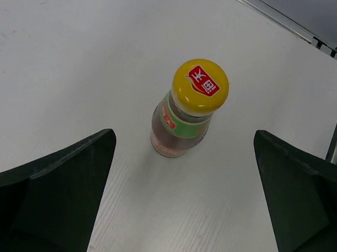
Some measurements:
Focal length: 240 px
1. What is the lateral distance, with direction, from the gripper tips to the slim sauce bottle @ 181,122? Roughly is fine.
Left: 3 mm
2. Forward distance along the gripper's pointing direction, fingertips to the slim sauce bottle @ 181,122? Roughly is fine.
14 mm
